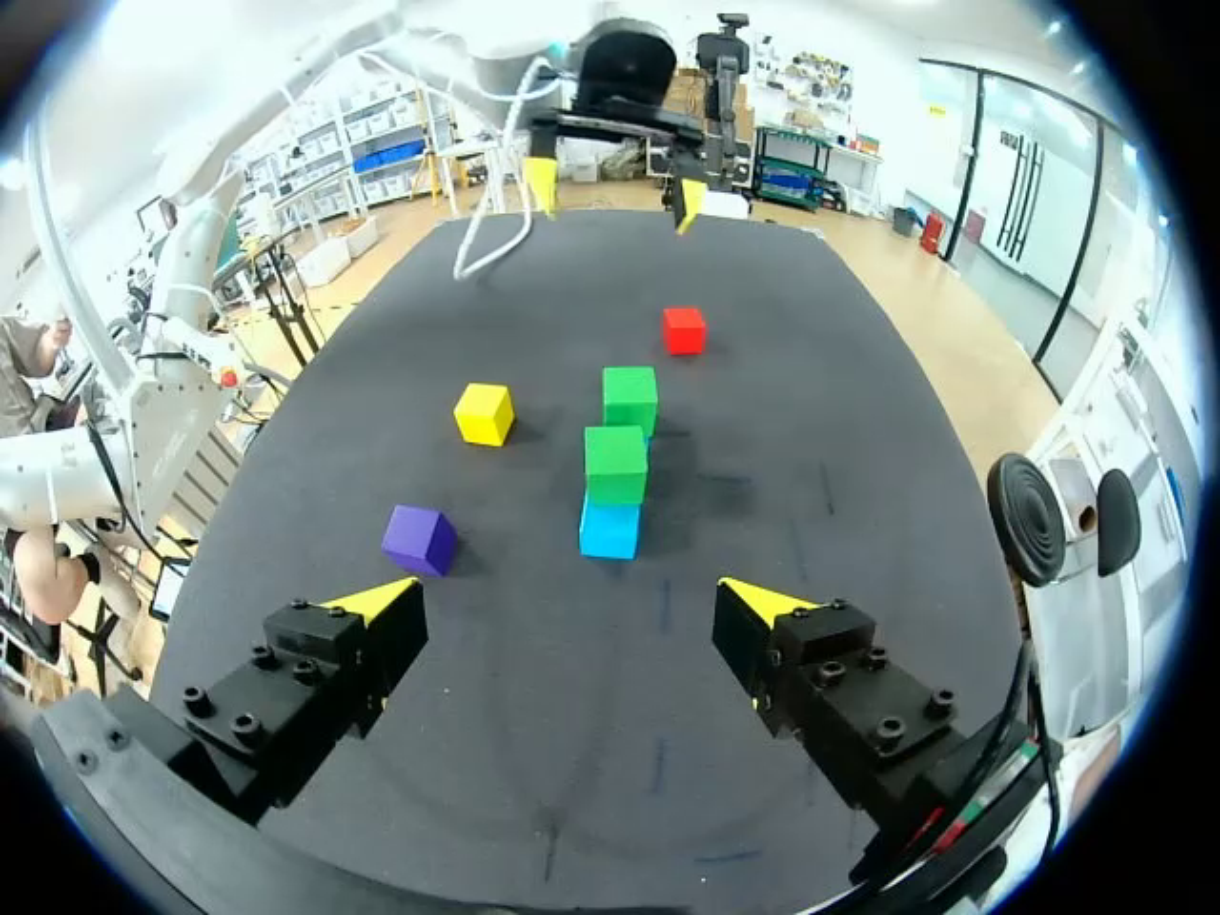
If we cropped this photo down to only its right half, would the purple cube located at [422, 538] still be in it?
no

From the camera's view, is it untrue that the yellow cube located at [485, 408] is not to the left of the red cube located at [683, 328]?
yes

Suppose a toss meant for the red cube located at [683, 328] hit the purple cube located at [422, 538] instead. Did it go wide to the right or left of the target, as seen by the camera?
left

